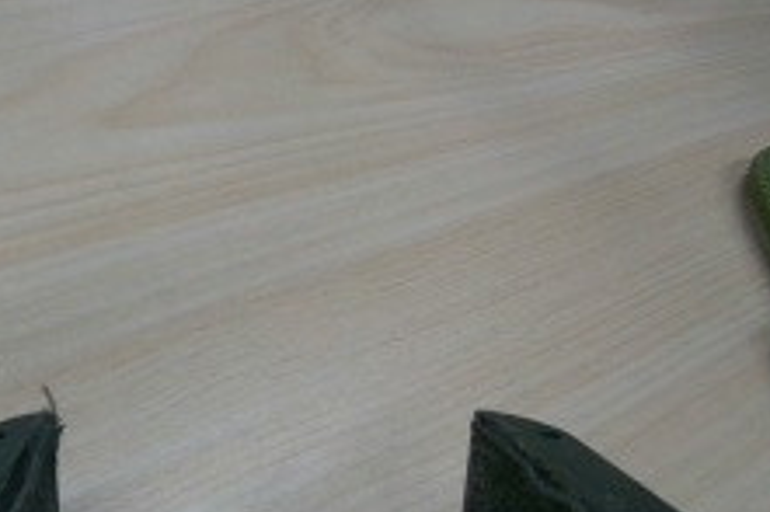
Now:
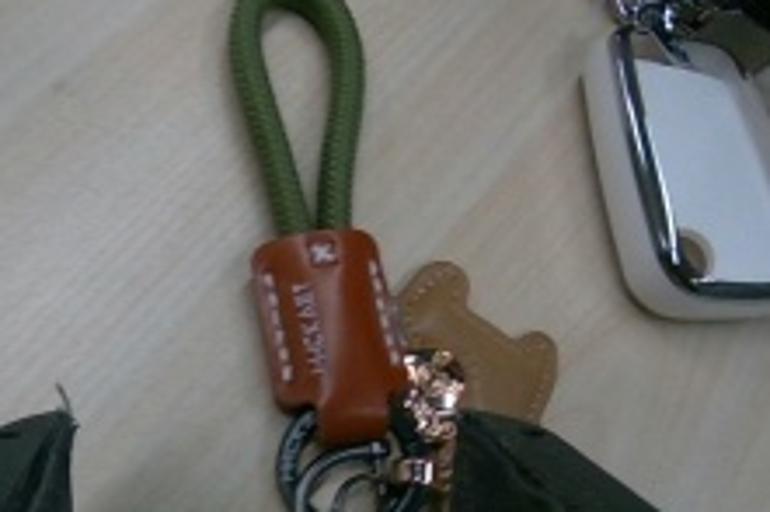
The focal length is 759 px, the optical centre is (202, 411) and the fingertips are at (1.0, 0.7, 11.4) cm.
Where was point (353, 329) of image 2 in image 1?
out of view
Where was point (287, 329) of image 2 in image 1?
out of view
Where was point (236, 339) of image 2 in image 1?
[767, 387]
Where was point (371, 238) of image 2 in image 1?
out of view
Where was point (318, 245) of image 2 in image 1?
out of view
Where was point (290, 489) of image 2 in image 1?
out of view
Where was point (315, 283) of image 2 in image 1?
out of view
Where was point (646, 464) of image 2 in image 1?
out of view
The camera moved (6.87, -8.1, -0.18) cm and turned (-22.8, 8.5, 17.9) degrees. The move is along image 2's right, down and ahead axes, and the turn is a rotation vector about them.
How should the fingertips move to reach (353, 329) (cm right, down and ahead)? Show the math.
In image 1: out of view, so can't triangulate
Depth ≈ 14.0 cm
Right of the camera = (x - centre x) × depth / focal length = (353 - 202) × 14.0 / 759 = 2.8 cm
Down from the camera = (y - centre y) × depth / focal length = (329 - 411) × 14.0 / 759 = -1.5 cm
From the fingertips = (right, down, depth) - fingertips = (2.8, -1.5, 14.0) - (1.0, 0.7, 11.4) = (1.8, -2.2, 2.6) cm
Would closing now pinch that exact spot? no
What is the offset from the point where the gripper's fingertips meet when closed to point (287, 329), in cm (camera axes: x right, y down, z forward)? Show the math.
In image 1: out of view, so can't triangulate
Depth ≈ 14.0 cm
Right of the camera = (x - centre x) × depth / focal length = (287 - 202) × 14.0 / 759 = 1.6 cm
Down from the camera = (y - centre y) × depth / focal length = (329 - 411) × 14.0 / 759 = -1.5 cm
From the fingertips = (right, down, depth) - fingertips = (1.6, -1.5, 14.0) - (1.0, 0.7, 11.4) = (0.6, -2.2, 2.6) cm
Would closing now pinch that exact spot? no
